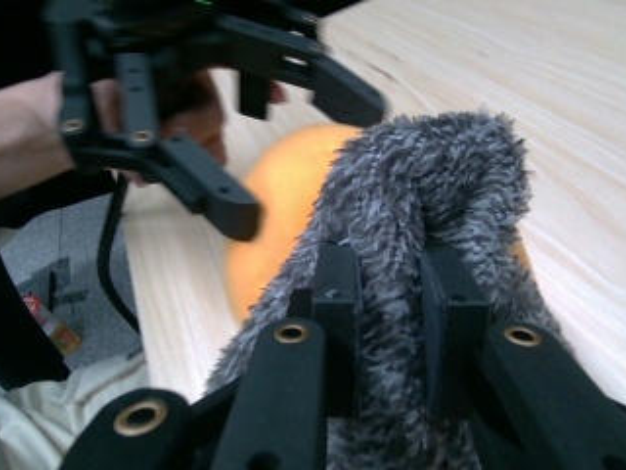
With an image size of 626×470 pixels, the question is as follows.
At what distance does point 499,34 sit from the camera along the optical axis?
15.53 inches

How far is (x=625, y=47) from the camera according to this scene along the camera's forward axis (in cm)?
32.8

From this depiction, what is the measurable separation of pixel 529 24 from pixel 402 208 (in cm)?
41.3

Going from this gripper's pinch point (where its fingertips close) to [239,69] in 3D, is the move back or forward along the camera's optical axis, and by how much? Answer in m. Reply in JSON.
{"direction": "forward", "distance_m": 0.085}

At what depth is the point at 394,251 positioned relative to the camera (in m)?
0.08

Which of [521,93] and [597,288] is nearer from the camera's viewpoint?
[597,288]

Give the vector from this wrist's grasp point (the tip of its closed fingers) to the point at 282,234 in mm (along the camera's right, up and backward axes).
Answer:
(-25, 7, -22)

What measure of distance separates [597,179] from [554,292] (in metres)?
0.09

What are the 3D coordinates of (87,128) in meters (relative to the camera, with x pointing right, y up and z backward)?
(-0.078, 0.037, -0.152)

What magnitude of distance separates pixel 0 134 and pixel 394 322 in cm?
28.1

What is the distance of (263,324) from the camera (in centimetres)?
9.5

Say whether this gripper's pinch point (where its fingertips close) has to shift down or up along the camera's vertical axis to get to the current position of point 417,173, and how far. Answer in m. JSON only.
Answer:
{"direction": "up", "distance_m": 0.019}

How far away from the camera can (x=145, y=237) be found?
32.1 cm

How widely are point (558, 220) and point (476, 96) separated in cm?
14.5

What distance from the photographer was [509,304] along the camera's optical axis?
0.09 meters

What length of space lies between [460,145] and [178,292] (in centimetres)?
22.9

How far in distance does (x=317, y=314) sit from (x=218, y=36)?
0.528 feet

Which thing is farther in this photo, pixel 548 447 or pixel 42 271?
pixel 42 271

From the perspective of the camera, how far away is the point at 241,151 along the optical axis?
369mm

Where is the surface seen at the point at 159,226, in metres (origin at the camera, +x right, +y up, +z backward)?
(-0.115, 0.007, -0.327)

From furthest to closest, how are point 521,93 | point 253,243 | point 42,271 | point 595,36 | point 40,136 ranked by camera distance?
point 42,271, point 595,36, point 521,93, point 40,136, point 253,243

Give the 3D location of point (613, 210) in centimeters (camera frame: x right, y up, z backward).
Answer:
(17.0, 1.4, -22.8)

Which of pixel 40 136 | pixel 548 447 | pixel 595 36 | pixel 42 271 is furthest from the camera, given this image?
pixel 42 271

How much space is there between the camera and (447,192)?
8.7 cm

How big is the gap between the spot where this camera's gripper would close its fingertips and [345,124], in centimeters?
9.9

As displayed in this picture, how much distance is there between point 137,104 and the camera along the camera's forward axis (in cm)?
15.6
